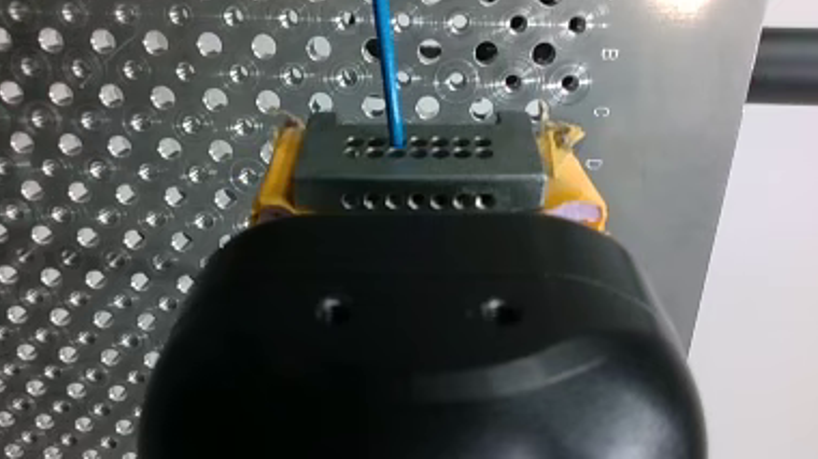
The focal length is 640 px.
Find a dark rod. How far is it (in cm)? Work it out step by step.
Location: (804, 63)
Edge pixels: (800, 29), (800, 104)
Apparent size = 104 - 29 = 75 px
Physical size: about 2.9 cm
Distance = focal length * physical size / apparent size = 640 * 2.9 / 75 = 24.7 cm
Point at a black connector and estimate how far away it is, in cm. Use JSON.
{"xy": [416, 164], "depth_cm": 11.3}
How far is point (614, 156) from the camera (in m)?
0.242
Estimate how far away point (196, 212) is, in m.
0.264
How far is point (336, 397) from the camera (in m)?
0.062
